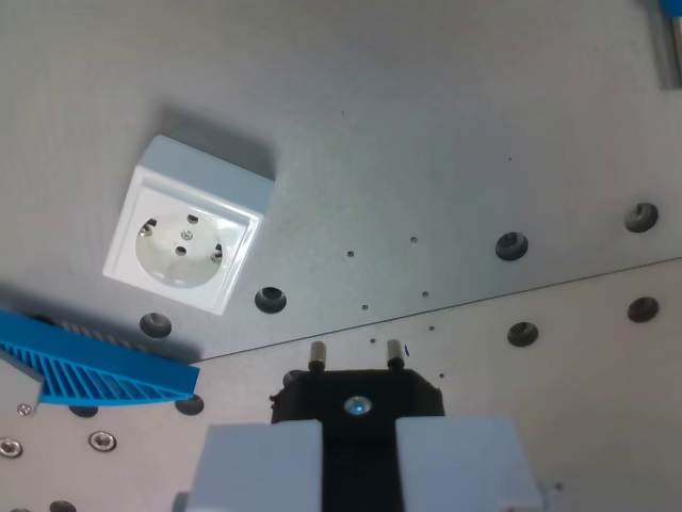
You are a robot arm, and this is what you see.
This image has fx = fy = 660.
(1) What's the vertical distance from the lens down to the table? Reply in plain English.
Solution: It's 0.321 metres up.
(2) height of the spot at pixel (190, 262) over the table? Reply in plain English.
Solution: Its height is 0.035 metres.
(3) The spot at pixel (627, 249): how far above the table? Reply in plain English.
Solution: It's 0.000 metres up.
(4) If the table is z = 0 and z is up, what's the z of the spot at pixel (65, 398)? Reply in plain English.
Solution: It's 0.033 metres up.
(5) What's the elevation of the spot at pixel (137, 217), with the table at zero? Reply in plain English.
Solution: Its height is 0.049 metres.
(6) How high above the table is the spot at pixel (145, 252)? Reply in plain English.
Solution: It's 0.044 metres up.
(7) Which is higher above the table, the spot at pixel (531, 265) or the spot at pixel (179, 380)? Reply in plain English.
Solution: The spot at pixel (179, 380) is higher.
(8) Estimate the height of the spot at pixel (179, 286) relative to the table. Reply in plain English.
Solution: It's 0.049 metres up.
